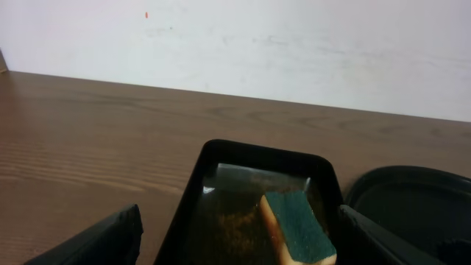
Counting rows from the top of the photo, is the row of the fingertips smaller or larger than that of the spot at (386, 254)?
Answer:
The row number is smaller for the fingertips.
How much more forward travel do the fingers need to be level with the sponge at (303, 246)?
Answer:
9 cm along the approach axis.
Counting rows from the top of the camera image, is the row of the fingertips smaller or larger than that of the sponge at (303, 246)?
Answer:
The row number is smaller for the fingertips.
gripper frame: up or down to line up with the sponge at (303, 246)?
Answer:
You'd move down.
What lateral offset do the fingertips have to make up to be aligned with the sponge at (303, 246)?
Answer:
7 cm right or so.
